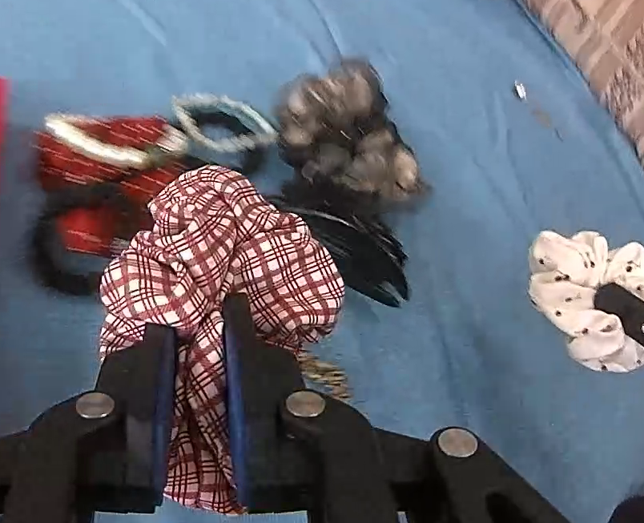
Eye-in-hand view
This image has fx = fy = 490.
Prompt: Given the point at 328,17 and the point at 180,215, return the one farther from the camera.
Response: The more distant is the point at 328,17.

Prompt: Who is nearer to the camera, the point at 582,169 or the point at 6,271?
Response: The point at 6,271 is in front.

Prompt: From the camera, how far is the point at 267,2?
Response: That's 38.6 cm.

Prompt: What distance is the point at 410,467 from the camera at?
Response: About 7.9 cm from the camera.

